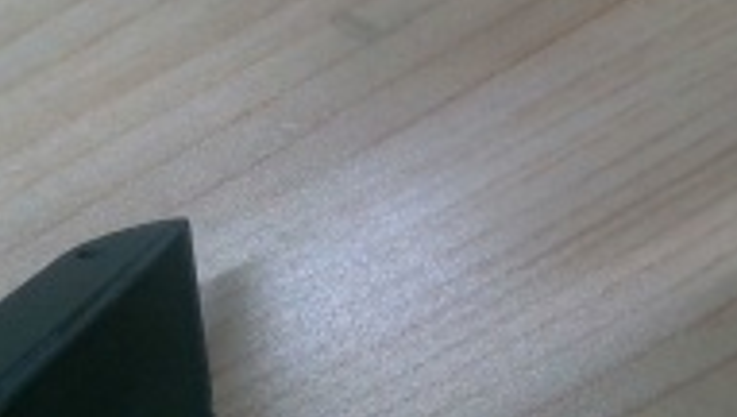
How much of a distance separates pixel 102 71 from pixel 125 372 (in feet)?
0.176

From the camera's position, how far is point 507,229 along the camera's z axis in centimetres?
10.5

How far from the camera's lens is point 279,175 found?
0.360 ft

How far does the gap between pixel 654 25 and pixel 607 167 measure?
22 mm

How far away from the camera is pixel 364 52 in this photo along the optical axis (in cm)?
11.4

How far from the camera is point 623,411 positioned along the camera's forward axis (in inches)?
3.81

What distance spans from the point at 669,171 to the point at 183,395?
6.4 centimetres

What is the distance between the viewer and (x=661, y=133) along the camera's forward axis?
4.19 inches

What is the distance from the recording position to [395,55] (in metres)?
0.113

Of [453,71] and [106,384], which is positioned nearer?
[106,384]

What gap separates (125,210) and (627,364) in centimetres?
6.5

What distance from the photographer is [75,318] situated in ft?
0.234

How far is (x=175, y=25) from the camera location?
11.7 centimetres

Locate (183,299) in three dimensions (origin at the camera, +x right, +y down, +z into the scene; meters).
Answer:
(-0.017, 0.009, 0.085)

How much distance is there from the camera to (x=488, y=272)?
4.07 inches

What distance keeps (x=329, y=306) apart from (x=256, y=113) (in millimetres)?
27

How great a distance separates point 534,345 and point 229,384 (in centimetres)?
3.6

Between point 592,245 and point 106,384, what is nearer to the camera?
point 106,384

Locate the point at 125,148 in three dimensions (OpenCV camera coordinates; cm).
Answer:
(-3.0, -0.8, 11.3)

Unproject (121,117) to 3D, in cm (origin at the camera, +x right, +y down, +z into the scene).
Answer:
(-3.1, -1.2, 11.4)

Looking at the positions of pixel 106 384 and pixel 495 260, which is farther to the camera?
pixel 495 260
